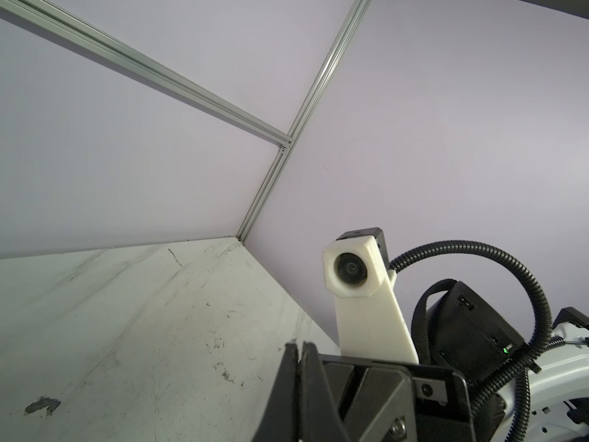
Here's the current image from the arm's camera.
Q: Please determine how far apart point (x=199, y=87) and point (x=439, y=375) are. Give it in inches.
A: 22.9
Q: At what distance from the camera does point (x=466, y=421) appear (inches)?
A: 5.1
Q: Report the depth value at point (x=199, y=87). Give it in inches.
A: 20.5
